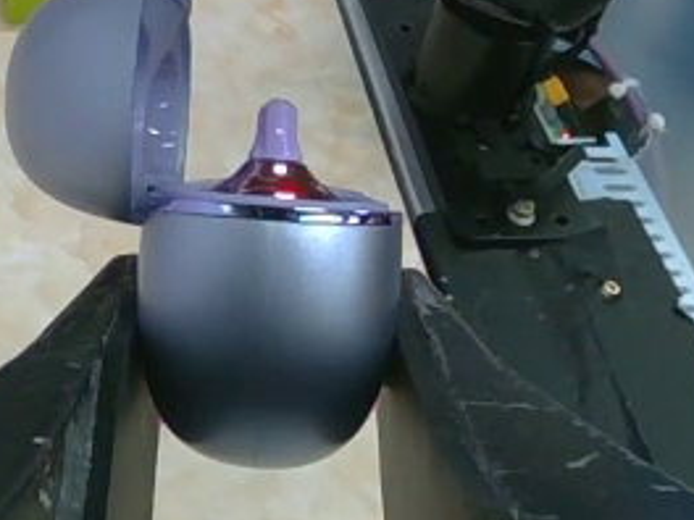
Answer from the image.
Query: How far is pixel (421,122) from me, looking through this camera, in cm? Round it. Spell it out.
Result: Fifty-seven centimetres.
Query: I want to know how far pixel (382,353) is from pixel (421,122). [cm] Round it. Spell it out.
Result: Forty-six centimetres.
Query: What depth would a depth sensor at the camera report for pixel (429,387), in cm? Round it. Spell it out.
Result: Ten centimetres.
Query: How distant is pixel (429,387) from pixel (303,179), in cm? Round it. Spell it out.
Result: Three centimetres.
